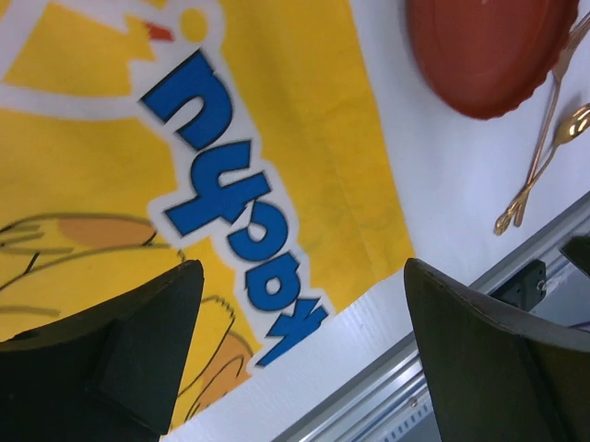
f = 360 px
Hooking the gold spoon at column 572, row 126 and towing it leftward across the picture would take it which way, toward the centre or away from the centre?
toward the centre
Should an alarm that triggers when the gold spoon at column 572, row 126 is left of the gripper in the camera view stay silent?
yes
